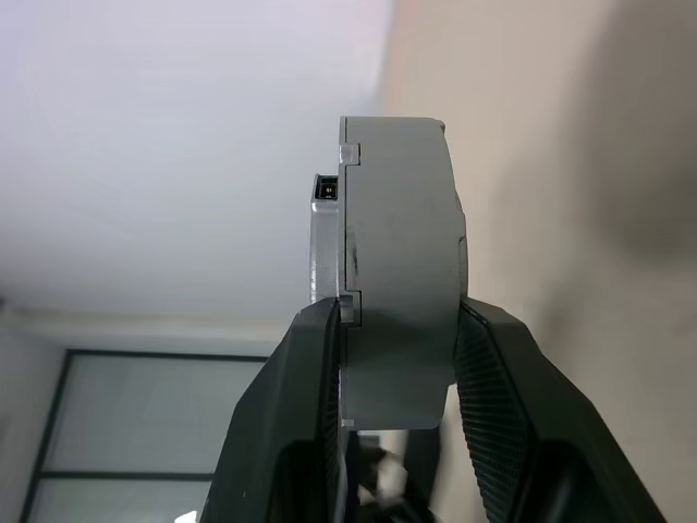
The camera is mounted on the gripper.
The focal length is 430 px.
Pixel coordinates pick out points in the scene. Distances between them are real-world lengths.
distance the spot at pixel (445, 192) to the spot at pixel (335, 221):
2.6 cm.
distance the spot at pixel (307, 384) to the lid at (327, 251):
4.3 cm.
distance the spot at pixel (471, 416) to the motor housing at (402, 240):
3.7 cm.
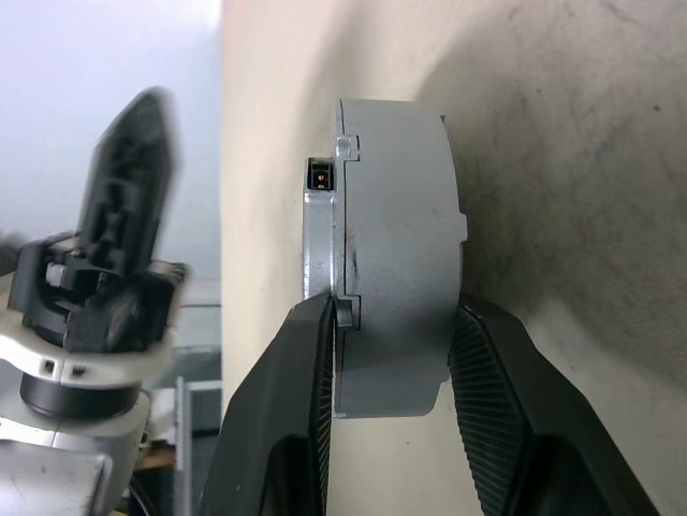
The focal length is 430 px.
distance the spot at pixel (615, 237) to the spot at pixel (651, 49):
3.3 cm.
distance the closed motor housing at (391, 252) to the spot at pixel (649, 119):
5.1 cm.
distance the spot at pixel (494, 426) to the spot at pixel (434, 141):
5.9 cm.
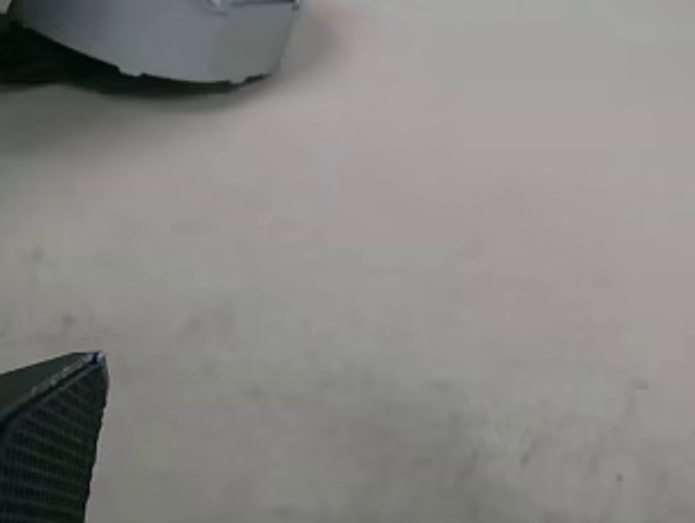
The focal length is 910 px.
distance the spot at pixel (344, 323) to the spot at pixel (408, 521):
4.8 cm.
distance the spot at pixel (281, 298) to the spot at pixel (277, 100):
7.7 cm.
distance the spot at pixel (49, 293) to the spot at pixel (484, 468):
10.0 cm.
